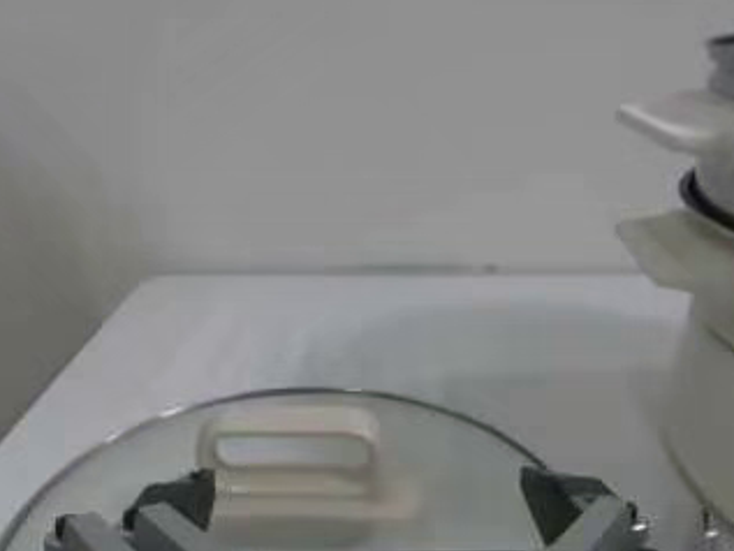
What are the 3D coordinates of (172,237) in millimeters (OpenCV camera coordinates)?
(-186, -36, 717)

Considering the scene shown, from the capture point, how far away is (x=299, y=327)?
23.71 inches

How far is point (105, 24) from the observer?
0.657 m

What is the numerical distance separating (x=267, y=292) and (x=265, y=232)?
71 millimetres

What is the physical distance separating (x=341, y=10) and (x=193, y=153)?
182mm

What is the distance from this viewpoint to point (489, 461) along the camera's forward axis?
41.7 centimetres

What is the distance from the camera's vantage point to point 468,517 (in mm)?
376

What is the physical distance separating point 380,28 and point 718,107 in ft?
1.241

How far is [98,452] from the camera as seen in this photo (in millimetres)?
432

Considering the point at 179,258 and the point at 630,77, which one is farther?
the point at 179,258

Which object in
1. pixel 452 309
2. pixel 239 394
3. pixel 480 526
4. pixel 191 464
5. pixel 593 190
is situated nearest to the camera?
pixel 480 526

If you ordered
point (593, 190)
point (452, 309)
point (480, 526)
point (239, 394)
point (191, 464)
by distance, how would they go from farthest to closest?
point (593, 190) > point (452, 309) > point (239, 394) > point (191, 464) > point (480, 526)

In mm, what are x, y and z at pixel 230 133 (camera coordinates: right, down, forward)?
(-124, -127, 683)

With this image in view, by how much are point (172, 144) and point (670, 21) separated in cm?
43.7

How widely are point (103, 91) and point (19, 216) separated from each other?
0.494 feet

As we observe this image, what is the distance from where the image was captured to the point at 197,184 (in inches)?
27.55

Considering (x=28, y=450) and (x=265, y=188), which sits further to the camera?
(x=265, y=188)

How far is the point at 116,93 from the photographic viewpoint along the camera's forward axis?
676 millimetres

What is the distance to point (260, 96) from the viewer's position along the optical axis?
0.672m

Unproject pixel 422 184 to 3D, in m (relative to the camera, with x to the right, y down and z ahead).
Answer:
(0.049, -0.082, 0.692)

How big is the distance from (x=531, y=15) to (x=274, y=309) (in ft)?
1.060

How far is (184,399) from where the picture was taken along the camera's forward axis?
1.624 feet

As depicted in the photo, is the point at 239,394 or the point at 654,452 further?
the point at 239,394
